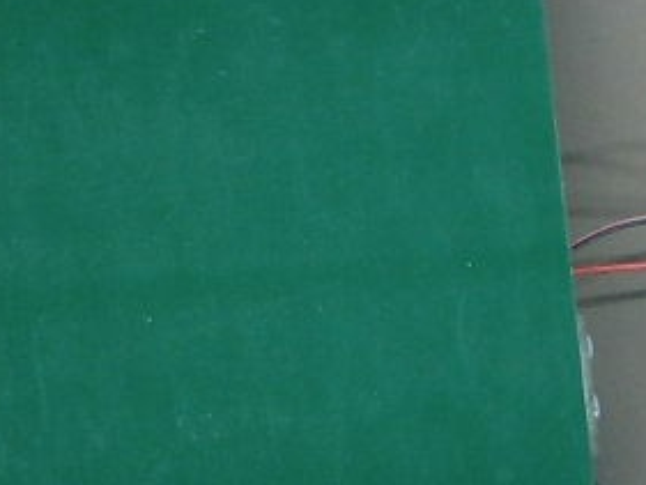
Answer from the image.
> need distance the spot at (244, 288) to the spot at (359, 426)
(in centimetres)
3.9
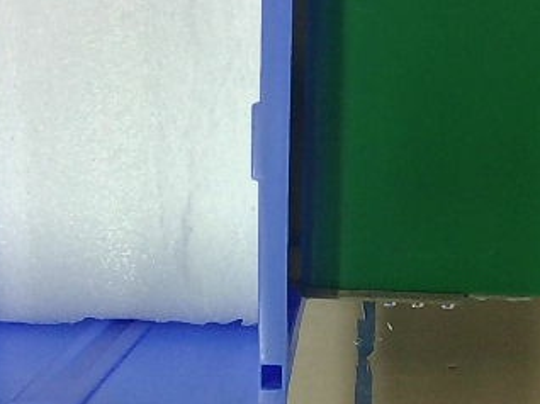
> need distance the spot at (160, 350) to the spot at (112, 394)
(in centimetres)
5.1
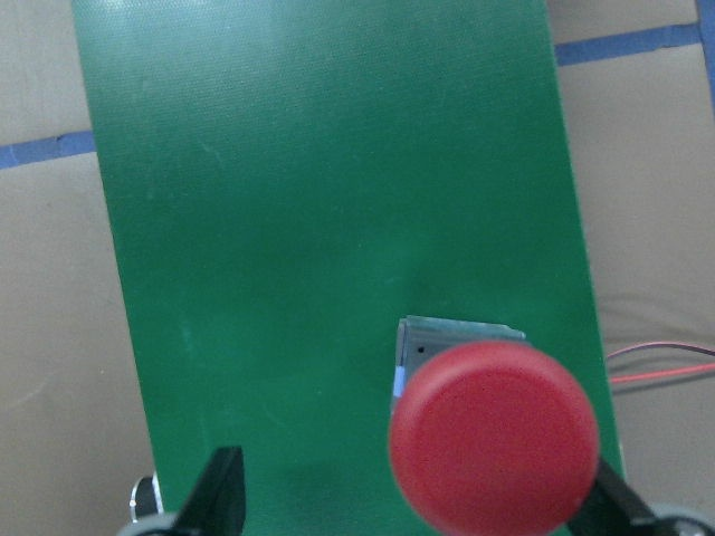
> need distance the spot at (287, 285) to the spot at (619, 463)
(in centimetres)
12.0
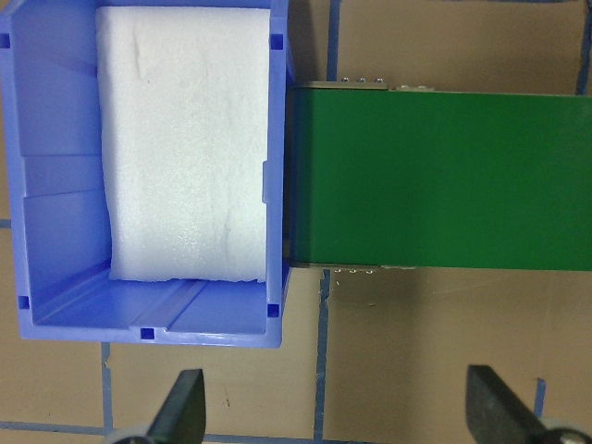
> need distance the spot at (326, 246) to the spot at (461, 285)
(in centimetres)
16.8
